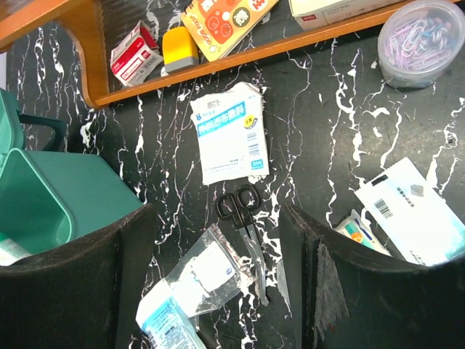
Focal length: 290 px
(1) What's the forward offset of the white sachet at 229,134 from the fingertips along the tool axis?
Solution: 17.5 centimeters along the approach axis.
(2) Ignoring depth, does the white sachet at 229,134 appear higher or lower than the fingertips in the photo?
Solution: The white sachet at 229,134 is higher in the photo.
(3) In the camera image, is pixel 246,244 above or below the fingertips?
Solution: Pixel 246,244 appears below the fingertips in the camera image.
